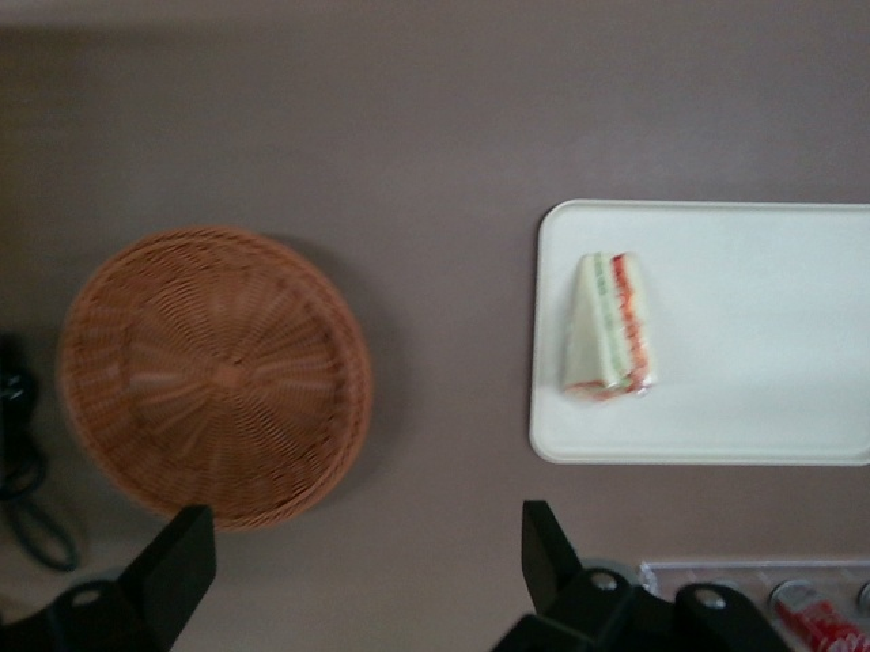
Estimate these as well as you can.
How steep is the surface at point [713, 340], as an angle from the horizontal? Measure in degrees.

0

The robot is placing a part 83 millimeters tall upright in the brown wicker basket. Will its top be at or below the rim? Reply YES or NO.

NO.

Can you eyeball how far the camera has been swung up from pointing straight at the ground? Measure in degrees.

9

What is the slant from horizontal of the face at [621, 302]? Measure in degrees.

49

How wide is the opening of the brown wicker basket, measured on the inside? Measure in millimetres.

274

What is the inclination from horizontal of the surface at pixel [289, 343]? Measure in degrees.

4

